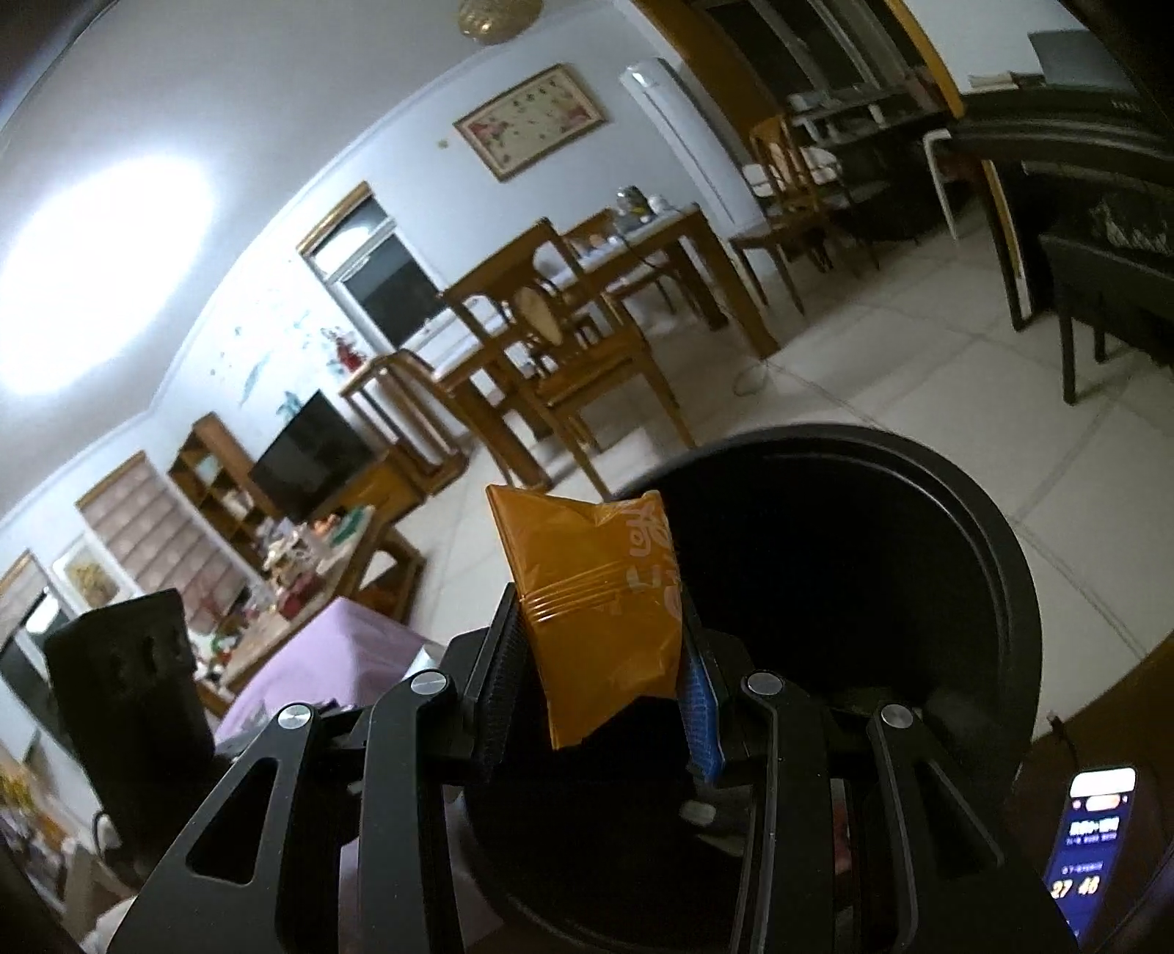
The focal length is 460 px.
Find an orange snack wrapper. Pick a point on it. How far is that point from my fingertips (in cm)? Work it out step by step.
Where the fingertips would meet: at (593, 618), depth ≈ 12.9 cm
Orange snack wrapper: at (595, 610), depth ≈ 10.5 cm
Ahead = object depth − fingertip depth = 10.5 − 12.9 = -2.4 cm
Right of the fingertips ≈ 0.0 cm
Down from the fingertips ≈ -0.9 cm
Total distance = √(ahead² + right² + down²) = √((-2.4)² + 0.0² + (-0.9)²) = 2.6 cm
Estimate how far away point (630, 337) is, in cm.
170.0
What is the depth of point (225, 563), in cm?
372.5
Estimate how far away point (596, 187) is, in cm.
318.9
